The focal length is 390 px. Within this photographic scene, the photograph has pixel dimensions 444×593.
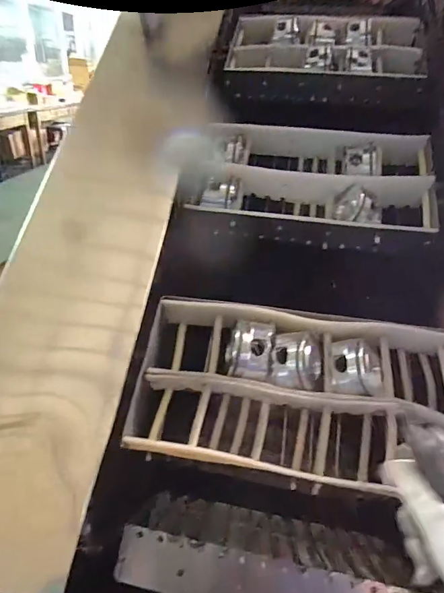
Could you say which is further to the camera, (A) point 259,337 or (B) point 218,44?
(B) point 218,44

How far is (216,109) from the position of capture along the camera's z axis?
90.7 centimetres

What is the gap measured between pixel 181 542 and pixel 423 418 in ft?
1.19

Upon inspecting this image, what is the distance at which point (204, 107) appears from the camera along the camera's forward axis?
90.8 centimetres

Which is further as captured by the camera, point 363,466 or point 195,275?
point 195,275

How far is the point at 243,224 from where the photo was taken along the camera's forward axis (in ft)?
2.29

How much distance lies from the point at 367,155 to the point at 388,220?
135mm

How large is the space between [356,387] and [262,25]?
2.798 ft

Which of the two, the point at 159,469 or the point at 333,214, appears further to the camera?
the point at 159,469

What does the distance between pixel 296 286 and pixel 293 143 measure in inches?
11.02

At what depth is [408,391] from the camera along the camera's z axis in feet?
1.84

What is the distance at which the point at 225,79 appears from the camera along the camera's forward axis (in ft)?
2.86

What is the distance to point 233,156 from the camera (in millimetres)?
708

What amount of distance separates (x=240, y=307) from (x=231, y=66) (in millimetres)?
594

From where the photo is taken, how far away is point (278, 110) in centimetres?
88.9

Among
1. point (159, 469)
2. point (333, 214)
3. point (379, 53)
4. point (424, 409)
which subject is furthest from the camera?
point (379, 53)

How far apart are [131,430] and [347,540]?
1.437 ft

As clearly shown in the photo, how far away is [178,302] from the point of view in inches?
23.27

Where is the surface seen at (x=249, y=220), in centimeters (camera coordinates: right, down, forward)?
(4.9, -13.5, 69.7)

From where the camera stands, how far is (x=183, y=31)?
0.82 meters

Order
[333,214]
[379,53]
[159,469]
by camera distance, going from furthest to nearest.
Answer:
1. [379,53]
2. [159,469]
3. [333,214]

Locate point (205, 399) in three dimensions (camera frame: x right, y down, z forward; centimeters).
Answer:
(-2.3, 14.2, 53.7)

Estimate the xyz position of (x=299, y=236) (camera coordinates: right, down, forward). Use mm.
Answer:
(141, -109, 707)
